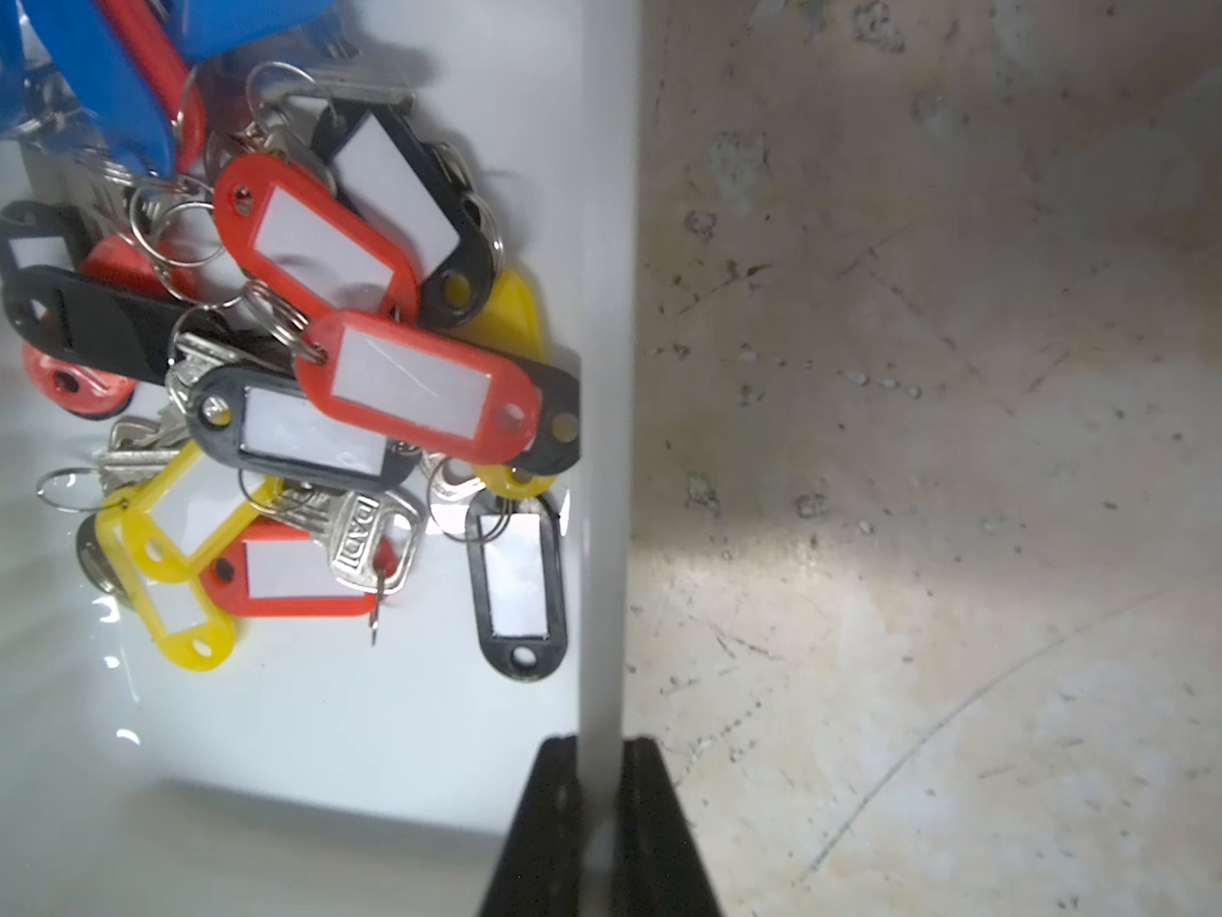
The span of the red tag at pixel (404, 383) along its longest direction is 43 millimeters.
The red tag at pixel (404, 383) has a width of 21 millimeters.
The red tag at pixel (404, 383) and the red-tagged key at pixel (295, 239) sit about 35 millimeters from each other.
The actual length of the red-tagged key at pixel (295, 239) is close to 41 millimeters.
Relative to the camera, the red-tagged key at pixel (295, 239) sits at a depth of 121 millimeters.
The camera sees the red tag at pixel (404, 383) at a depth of 120 millimeters.
